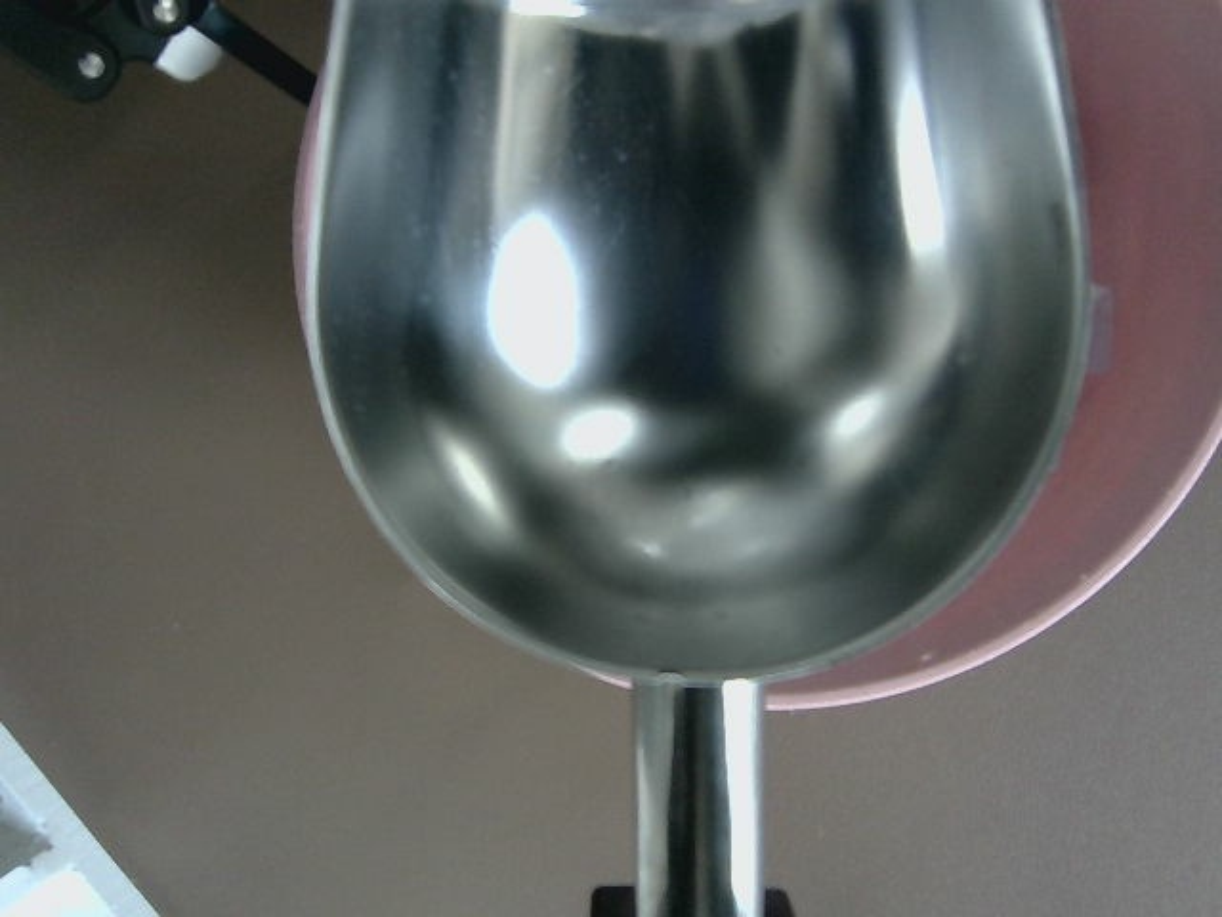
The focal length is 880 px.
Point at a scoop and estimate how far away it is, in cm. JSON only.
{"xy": [694, 295], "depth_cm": 13.0}
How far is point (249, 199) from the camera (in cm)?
29.7
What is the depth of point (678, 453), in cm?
12.8
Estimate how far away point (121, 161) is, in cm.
30.2
